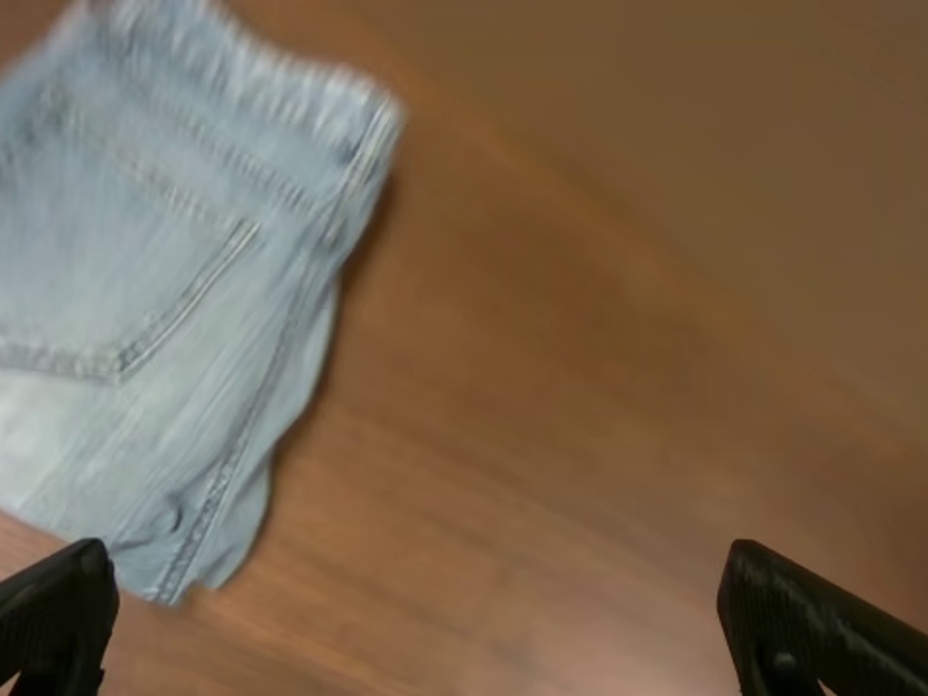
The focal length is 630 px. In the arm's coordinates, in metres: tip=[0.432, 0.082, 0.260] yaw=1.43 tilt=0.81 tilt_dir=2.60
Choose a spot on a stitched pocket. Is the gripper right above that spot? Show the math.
Stitched pocket: pixel (70, 254)
Spot straight below the gripper: (233, 537)
Offset right in the image ≈ -0.091 m
Offset up in the image ≈ 0.138 m
Image right, in the arm's axes = (cos(yaw), sin(yaw)) = (cos(1.43), sin(1.43)) = (0.140, 0.990)
Image up, in the arm's axes = (-sin(yaw), cos(yaw)) = (-0.990, 0.140)
Move = offset right × image right + offset up × image up = -0.091 × (0.140, 0.990) + 0.138 × (-0.990, 0.140) = (-0.149, -0.071) m
Goal = tip + move = (0.432, 0.082) + (-0.149, -0.071) = (0.283, 0.011) m
Distance to move = √((-0.149)² + (-0.071)²) = 0.165 m
Lined up (within 0.02 m)? 0.165 ≥ 0.02, so no
